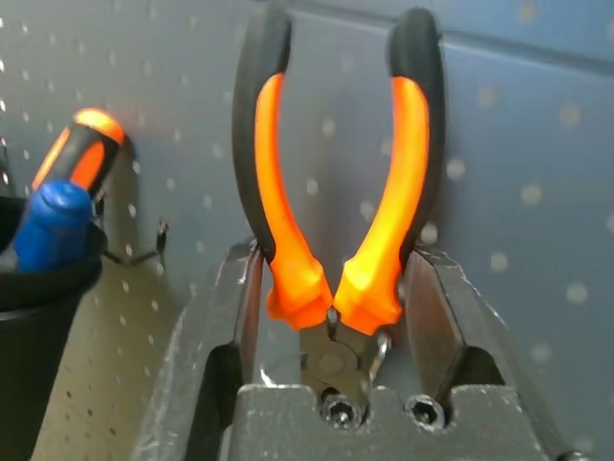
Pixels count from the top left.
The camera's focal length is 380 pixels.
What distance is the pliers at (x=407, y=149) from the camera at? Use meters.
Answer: 0.118 meters.
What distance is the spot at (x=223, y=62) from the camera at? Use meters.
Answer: 0.159 meters.
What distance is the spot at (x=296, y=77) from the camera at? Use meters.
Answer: 0.146 meters.
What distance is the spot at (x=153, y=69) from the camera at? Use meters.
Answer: 0.178 meters.
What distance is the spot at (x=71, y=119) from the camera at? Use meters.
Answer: 0.212 meters.
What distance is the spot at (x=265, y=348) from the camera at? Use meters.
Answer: 0.183 meters.
